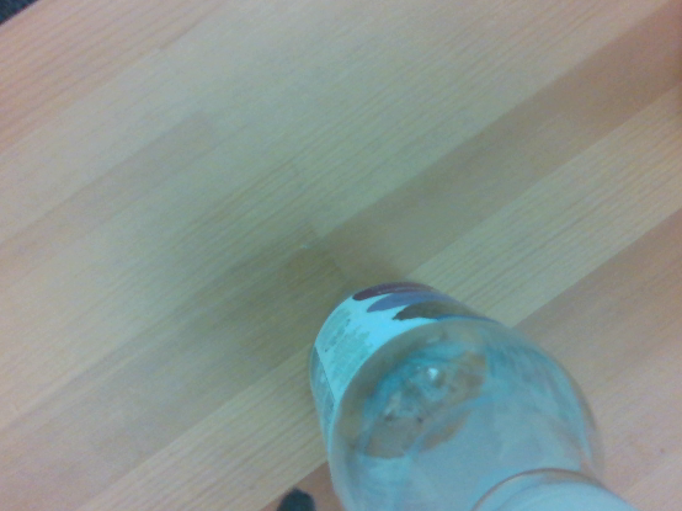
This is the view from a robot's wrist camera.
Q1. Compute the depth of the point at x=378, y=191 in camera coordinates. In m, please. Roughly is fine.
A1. 0.30 m

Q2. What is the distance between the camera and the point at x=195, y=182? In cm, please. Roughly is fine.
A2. 29 cm

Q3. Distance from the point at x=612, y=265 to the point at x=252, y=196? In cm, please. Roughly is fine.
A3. 15 cm

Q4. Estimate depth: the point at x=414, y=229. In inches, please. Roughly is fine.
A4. 12 in

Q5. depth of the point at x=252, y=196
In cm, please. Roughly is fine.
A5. 29 cm

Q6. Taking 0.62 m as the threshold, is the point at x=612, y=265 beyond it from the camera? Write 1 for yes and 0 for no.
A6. 0

